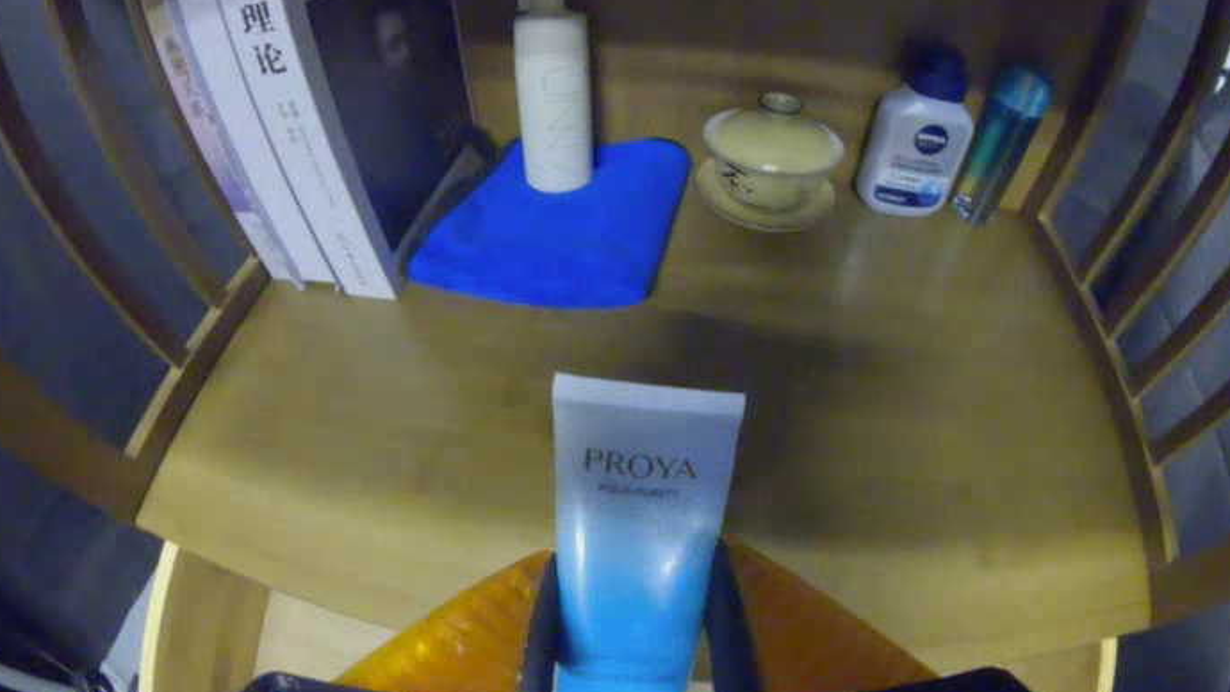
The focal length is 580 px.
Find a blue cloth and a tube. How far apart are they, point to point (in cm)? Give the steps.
Blue cloth: pixel (537, 250), depth ≈ 28.1 cm
Tube: pixel (649, 437), depth ≈ 12.3 cm
Gap in the image plane ≈ 8.9 cm
Depth gap = 28.1 - 12.3 = 15.8 cm
Distance = sqrt(gap in the image plane^2 + depth gap^2) = sqrt(8.9^2 + 15.8^2) = 18.1 cm
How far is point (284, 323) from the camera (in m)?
0.264
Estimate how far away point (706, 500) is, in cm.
12.5
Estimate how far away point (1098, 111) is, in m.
0.246
